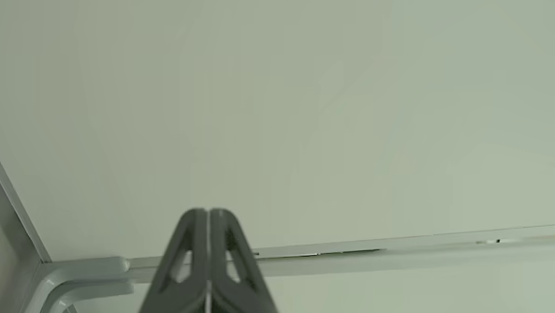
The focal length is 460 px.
Q: Which is the closer of the two, the surface at column 178, row 118 or the surface at column 96, row 21? Reply in plain English.
A: The surface at column 96, row 21 sits closer.
Q: Which is the closer of the two, the surface at column 292, row 15 or the surface at column 361, row 290? Reply in plain English.
A: The surface at column 292, row 15 sits closer.
Q: Which is the closer of the two, the surface at column 515, row 70 or the surface at column 387, row 209? Reply in plain English.
A: The surface at column 515, row 70 sits closer.
Q: What's the range from the camera to the surface at column 405, row 69? Reply in plain English.
A: I'd say 677 millimeters.
